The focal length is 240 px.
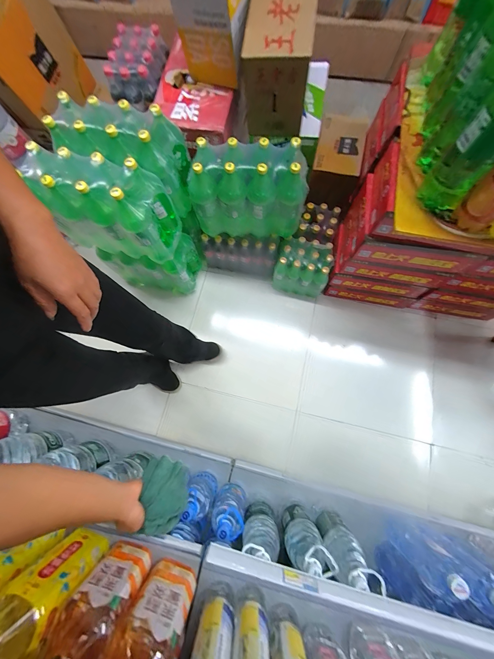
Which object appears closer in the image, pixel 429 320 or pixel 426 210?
pixel 426 210

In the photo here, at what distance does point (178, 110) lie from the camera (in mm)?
842

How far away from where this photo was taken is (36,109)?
0.936 metres

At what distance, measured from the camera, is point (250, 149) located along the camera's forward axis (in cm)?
80.5

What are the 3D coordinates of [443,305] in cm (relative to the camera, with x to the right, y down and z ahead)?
(88.0, -10.8, 106.8)

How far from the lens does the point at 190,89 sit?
0.846m

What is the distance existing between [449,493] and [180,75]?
1.927 meters

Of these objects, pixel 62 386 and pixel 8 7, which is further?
pixel 8 7

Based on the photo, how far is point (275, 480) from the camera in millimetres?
860

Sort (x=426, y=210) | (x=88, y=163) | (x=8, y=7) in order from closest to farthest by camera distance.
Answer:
(x=426, y=210) → (x=88, y=163) → (x=8, y=7)

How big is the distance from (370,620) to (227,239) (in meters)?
1.168

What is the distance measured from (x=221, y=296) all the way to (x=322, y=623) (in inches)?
48.36

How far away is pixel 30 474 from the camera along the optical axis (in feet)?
1.078

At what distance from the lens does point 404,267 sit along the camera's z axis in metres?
0.852

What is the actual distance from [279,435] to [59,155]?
1.254m

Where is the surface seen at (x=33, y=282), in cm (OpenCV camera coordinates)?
(-27.7, -6.1, 31.1)

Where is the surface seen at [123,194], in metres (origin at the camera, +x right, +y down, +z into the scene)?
(-0.336, -0.368, 0.649)

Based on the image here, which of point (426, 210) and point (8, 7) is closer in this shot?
point (426, 210)

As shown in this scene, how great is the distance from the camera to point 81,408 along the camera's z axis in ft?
3.457

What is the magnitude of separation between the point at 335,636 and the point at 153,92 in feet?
5.200

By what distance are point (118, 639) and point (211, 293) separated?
122.8 cm

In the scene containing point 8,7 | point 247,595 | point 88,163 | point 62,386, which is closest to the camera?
point 247,595

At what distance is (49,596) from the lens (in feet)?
1.169
